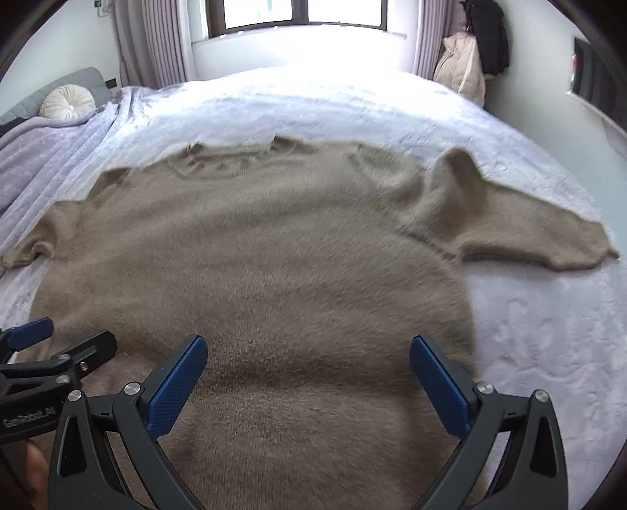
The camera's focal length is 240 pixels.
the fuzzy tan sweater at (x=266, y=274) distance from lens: 15.1cm
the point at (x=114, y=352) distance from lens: 10.0cm
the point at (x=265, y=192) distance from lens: 21.3cm
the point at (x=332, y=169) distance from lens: 22.9cm
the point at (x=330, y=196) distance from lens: 19.8cm
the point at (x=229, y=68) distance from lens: 125.6cm
